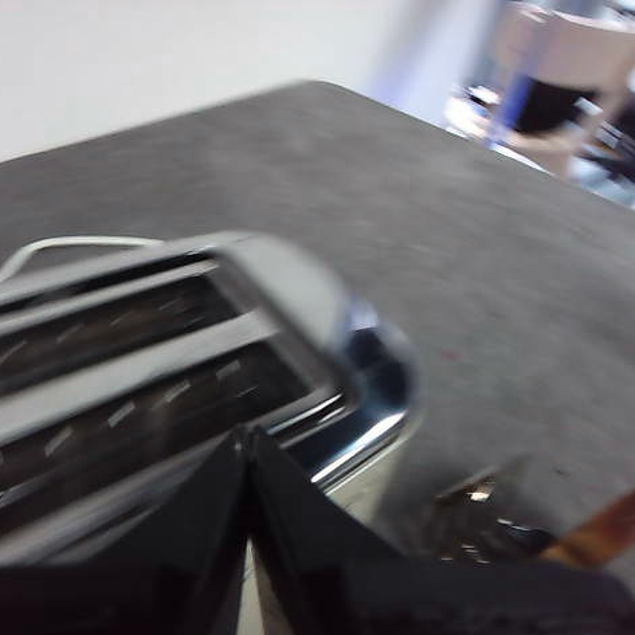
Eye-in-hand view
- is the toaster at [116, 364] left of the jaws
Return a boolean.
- true
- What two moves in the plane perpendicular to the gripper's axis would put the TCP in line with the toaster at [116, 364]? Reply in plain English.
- Aligning the claw with the toaster at [116, 364] in the end effector's frame takes 5.2 centimetres left and 2.9 centimetres down.
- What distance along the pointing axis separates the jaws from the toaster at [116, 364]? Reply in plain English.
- The approach depth from the fingertips to the toaster at [116, 364] is about 10.7 centimetres.
